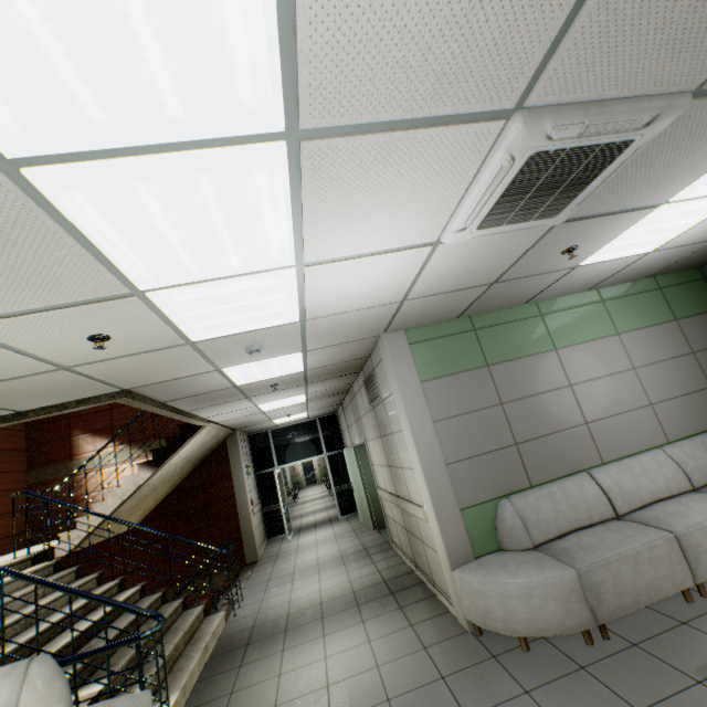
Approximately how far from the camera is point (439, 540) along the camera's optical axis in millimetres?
3922

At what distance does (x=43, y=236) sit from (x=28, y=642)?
15.0 feet

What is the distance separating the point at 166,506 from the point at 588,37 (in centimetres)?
1070

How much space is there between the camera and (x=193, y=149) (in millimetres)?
1357

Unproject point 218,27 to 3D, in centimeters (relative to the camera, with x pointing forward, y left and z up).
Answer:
(100, 38, 92)

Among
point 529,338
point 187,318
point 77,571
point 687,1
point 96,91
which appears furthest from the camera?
point 77,571

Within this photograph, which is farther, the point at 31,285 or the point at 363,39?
the point at 31,285

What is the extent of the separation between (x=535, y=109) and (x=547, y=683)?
152 inches

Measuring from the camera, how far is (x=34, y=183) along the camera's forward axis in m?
1.31

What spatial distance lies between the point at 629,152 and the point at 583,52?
897 mm

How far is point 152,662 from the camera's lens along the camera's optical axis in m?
4.01

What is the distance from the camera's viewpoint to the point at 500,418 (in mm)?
4316

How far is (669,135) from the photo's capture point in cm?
202

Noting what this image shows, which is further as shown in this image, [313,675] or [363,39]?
[313,675]

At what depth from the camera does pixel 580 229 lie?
9.62ft

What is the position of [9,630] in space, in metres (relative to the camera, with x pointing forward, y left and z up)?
(3.85, 3.74, -3.01)

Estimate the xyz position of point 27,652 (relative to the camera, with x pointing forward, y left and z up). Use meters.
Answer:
(3.67, 3.39, -3.10)

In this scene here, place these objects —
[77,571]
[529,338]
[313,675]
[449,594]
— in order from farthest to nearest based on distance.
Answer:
[77,571]
[529,338]
[449,594]
[313,675]

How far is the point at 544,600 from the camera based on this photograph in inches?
120

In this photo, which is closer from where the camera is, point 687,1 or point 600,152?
point 687,1

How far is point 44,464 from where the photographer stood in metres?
8.86

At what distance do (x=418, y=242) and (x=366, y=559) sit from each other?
6302 millimetres

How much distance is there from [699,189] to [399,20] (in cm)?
311
